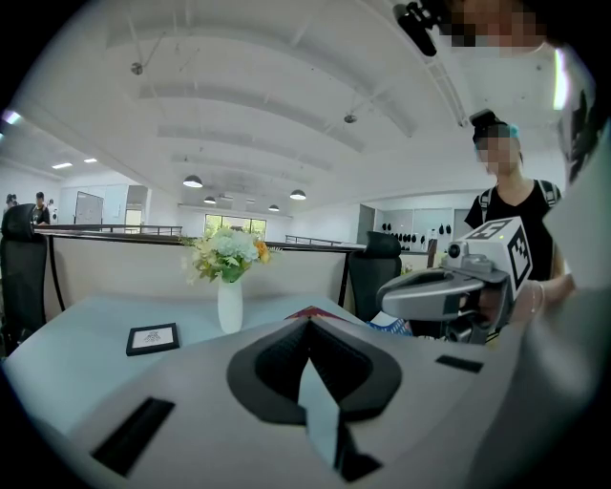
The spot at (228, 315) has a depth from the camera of 0.37 m.
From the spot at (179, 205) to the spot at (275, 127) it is 4.67 m.
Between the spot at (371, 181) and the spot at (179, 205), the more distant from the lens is the spot at (179, 205).
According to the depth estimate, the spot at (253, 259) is 0.34 m from the camera.
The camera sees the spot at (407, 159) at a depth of 2.61 m.
